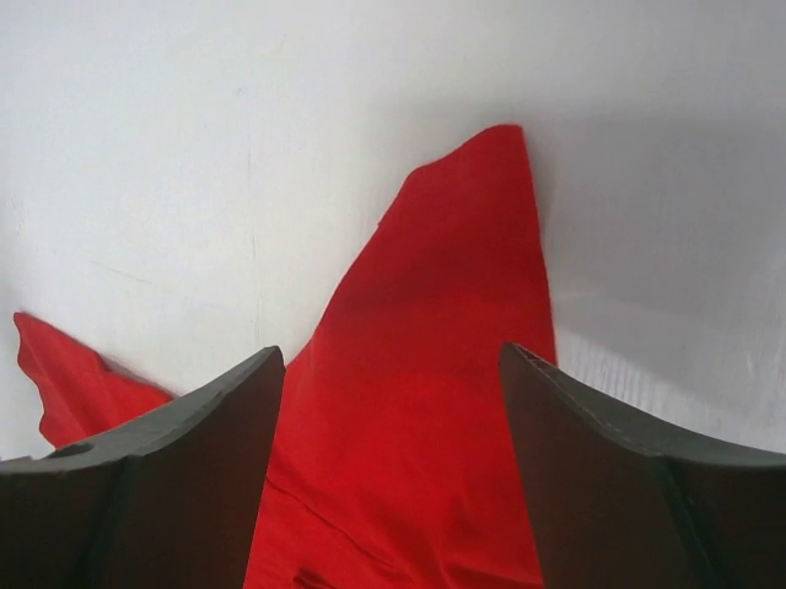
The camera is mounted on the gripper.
How distant is the red cloth near (394,487) from the gripper fingertips? (in mm) Return JSON.
=> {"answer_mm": 100}
